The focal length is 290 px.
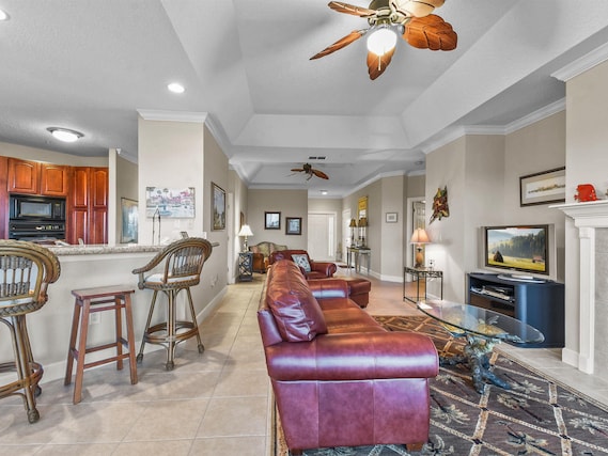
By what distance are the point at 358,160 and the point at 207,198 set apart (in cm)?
320

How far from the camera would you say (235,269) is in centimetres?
649

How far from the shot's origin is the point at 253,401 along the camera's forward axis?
1970 millimetres

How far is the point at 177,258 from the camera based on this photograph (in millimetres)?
2405

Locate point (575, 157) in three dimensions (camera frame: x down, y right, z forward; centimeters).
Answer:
(-61, 234, 263)

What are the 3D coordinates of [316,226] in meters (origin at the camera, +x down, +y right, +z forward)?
(-0.04, 0.48, 11.41)

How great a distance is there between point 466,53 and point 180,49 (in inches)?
113

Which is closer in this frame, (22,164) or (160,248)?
(160,248)

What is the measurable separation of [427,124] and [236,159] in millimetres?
3407

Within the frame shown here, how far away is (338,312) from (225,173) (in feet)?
11.3

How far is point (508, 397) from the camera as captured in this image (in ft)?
6.87

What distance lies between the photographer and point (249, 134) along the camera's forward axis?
15.0ft

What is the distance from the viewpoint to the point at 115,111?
330 cm

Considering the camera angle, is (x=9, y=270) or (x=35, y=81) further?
(x=35, y=81)

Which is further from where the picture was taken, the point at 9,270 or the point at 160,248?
the point at 160,248

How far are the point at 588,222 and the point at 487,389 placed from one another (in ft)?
5.16

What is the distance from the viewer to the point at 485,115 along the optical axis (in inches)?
143

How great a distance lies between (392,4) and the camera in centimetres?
196

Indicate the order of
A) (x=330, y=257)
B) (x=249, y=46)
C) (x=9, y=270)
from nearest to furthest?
(x=9, y=270)
(x=249, y=46)
(x=330, y=257)

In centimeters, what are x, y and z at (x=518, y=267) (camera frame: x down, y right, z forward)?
(45, 244, 344)

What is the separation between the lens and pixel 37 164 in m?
4.38

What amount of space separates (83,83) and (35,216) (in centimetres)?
288

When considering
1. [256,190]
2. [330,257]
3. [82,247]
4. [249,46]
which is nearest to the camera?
[82,247]
